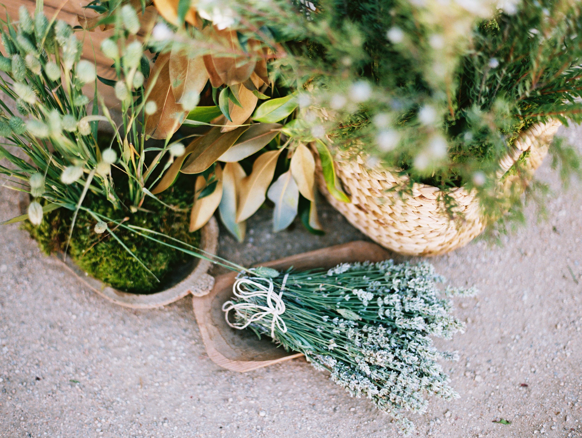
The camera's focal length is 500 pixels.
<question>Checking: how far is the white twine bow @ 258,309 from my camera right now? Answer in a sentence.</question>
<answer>It's about 73.1 cm away.</answer>
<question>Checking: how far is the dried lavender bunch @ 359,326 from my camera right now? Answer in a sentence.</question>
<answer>It's about 72.6 cm away.</answer>
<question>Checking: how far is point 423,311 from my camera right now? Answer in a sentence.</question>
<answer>It's about 70.7 cm away.</answer>
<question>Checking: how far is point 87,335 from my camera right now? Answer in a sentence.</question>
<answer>It's about 78.6 cm away.</answer>
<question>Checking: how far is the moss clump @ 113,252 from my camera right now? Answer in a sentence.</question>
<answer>It's about 72.1 cm away.</answer>
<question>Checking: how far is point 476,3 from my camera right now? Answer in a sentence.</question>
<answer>It's about 41.3 cm away.</answer>
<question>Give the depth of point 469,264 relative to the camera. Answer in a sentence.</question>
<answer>It's about 84.3 cm away.</answer>
